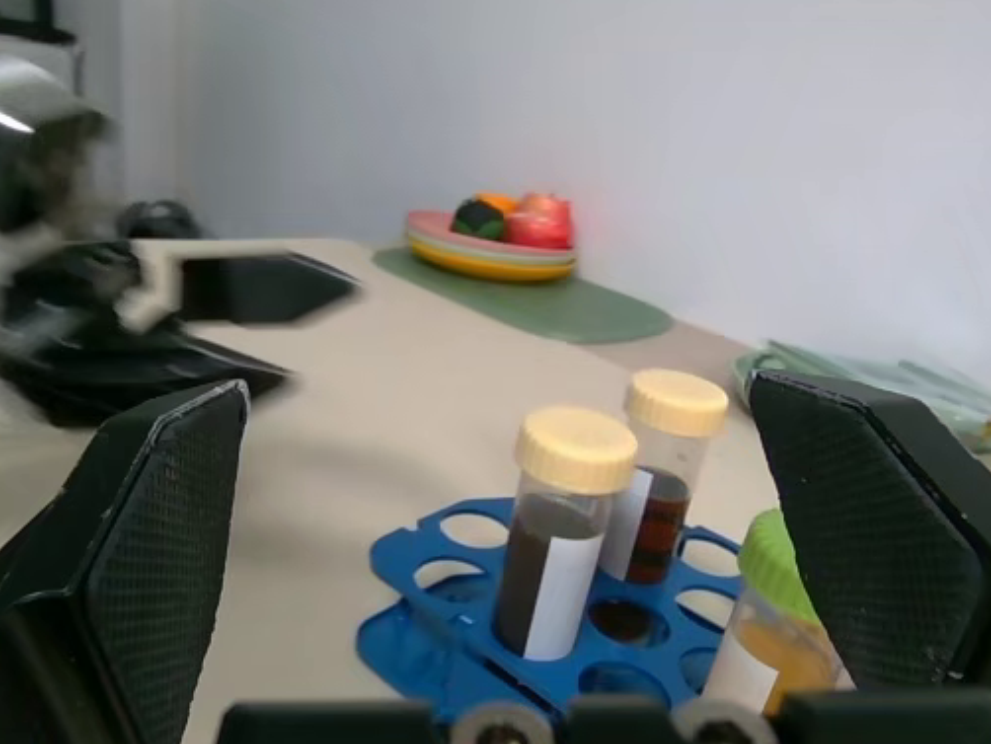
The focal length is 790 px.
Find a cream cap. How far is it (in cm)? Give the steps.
Position in the image: (573, 448)
Opposite edges: (518, 438), (632, 461)
Apparent span = sqrt((632 - 518)^2 + (461 - 438)^2) = 116 px
True span ≈ 3.2 cm
Distance from the camera = focal length * true span / apparent span = 790 * 3.2 / 116 = 21.8 cm
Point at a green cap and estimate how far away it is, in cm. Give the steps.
Position in the image: (766, 557)
Opposite edges: (754, 520), (785, 612)
Apparent span = sqrt((785 - 754)^2 + (612 - 520)^2) = 97 px
True span ≈ 2.2 cm
Distance from the camera = focal length * true span / apparent span = 790 * 2.2 / 97 = 17.9 cm
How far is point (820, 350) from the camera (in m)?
0.70
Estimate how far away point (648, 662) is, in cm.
25.2
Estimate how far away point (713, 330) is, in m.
0.77
